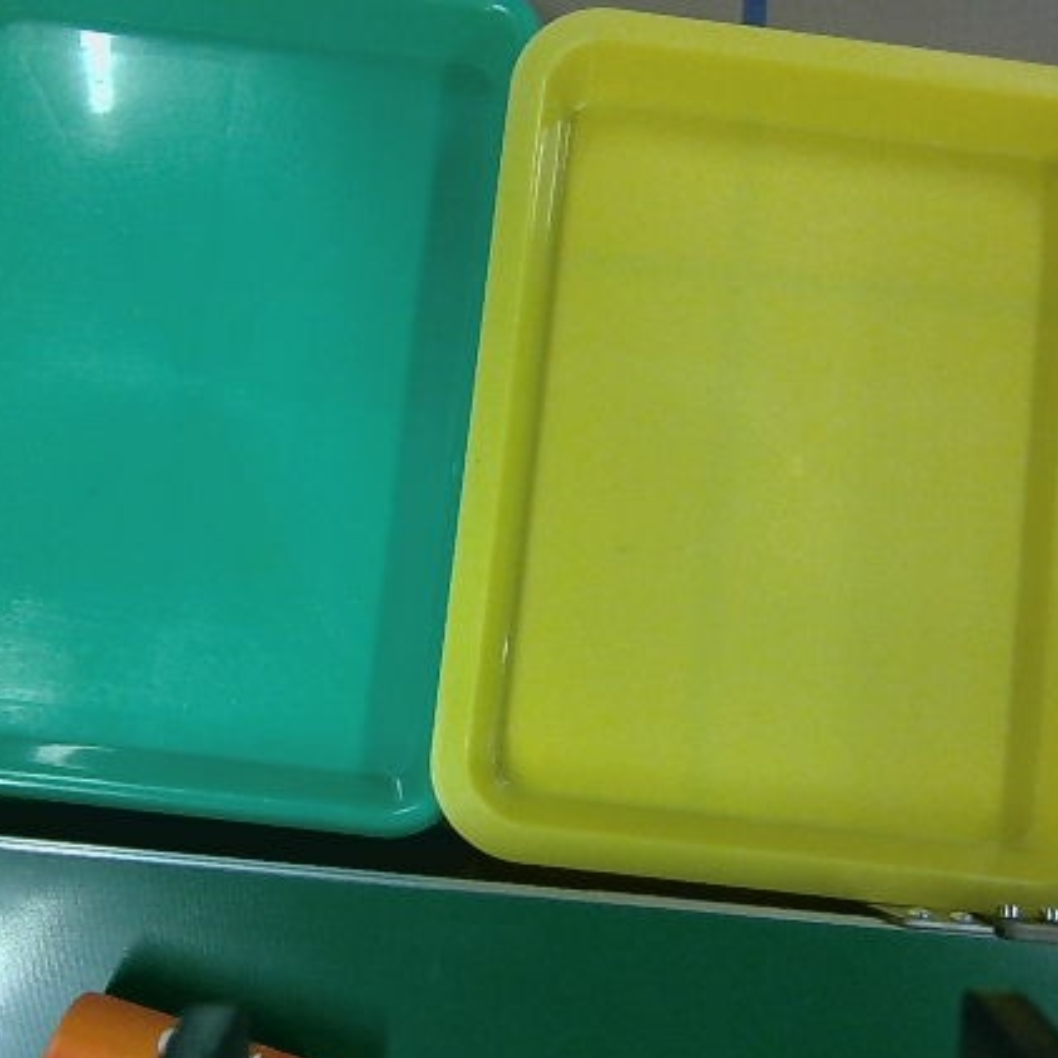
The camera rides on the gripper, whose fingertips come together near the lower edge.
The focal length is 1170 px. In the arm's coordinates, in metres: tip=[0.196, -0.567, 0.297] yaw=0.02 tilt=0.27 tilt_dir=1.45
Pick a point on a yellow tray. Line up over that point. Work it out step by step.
Yellow tray: pixel (797, 596)
Going straight down, the gripper lands at: (525, 888)
Gap right in the picture ≈ 0.113 m
Gap up in the picture ≈ 0.106 m
Picture right, in the arm's axes = (cos(yaw), sin(yaw)) = (cos(0.02), sin(0.02)) = (1.000, 0.020)
Picture up, in the arm's axes = (-sin(yaw), cos(yaw)) = (-0.020, 1.000)
Move = gap right · picture right + gap up · picture up = 0.113 · (1.000, 0.020) + 0.106 · (-0.020, 1.000) = (0.111, 0.108) m
Goal = tip + move = (0.196, -0.567) + (0.111, 0.108) = (0.307, -0.459) m
Length of the move = √(0.111² + 0.108²) = 0.155 m
Already lined up (within 0.02 m)? 0.155 ≥ 0.02, so no
